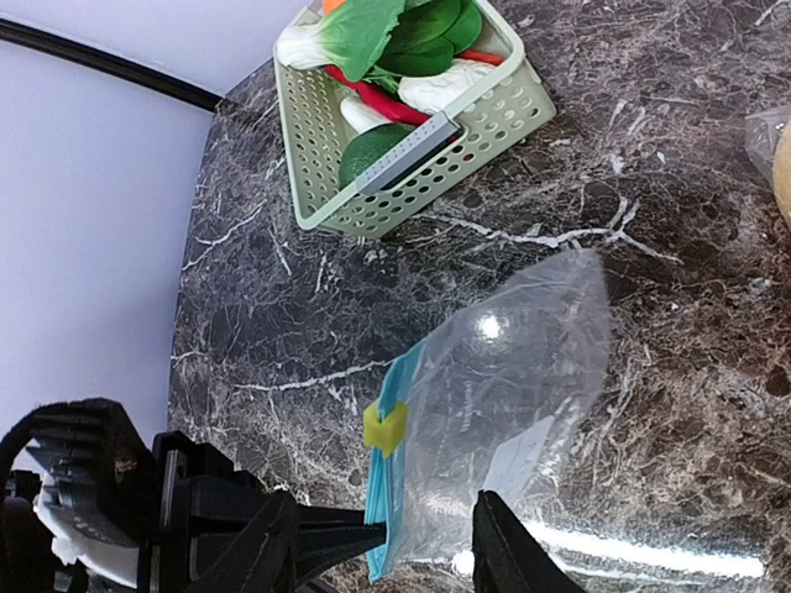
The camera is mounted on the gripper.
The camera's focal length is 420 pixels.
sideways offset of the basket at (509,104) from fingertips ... Right: 81 millimetres
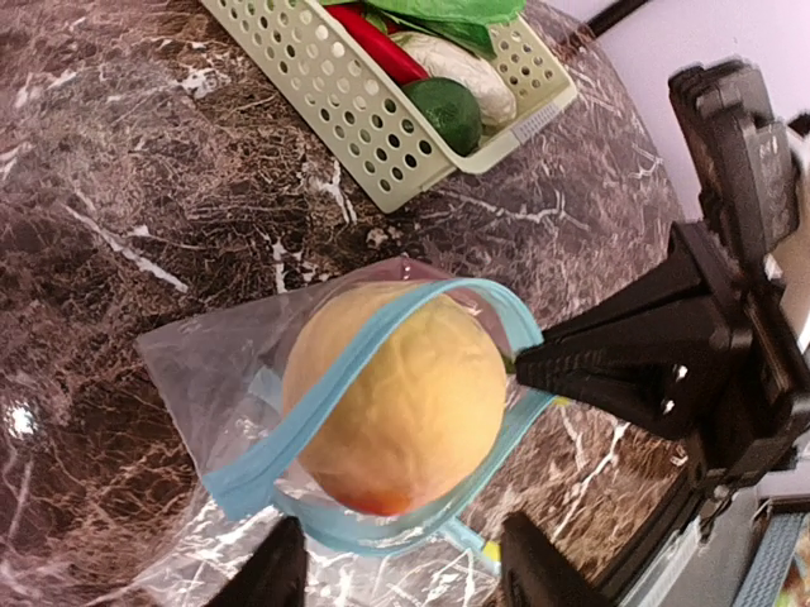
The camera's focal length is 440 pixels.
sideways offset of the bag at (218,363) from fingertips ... Left: 93 millimetres
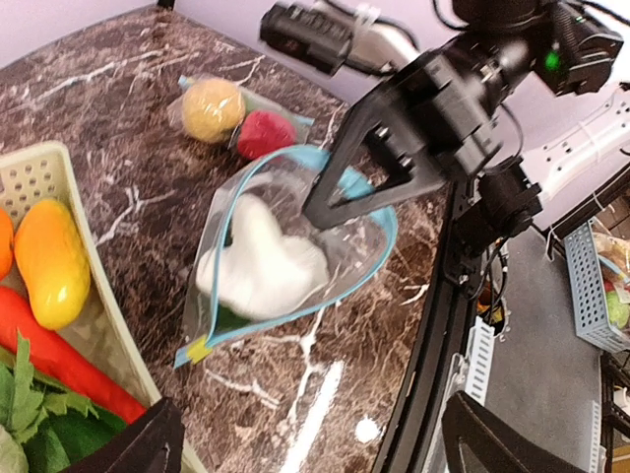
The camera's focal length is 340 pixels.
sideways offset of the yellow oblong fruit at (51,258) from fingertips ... Left: 192 millimetres
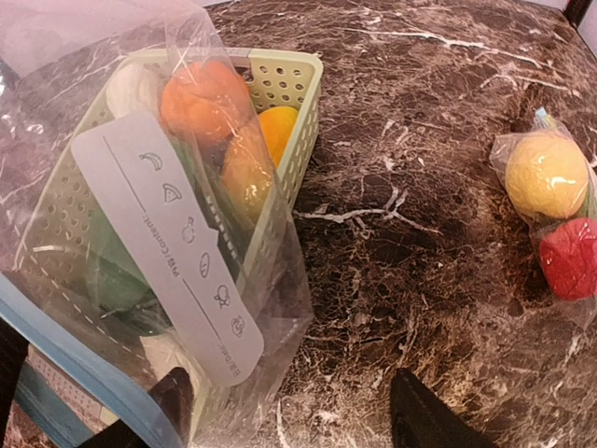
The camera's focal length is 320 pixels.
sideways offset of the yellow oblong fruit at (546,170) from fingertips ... Right: 190 millimetres
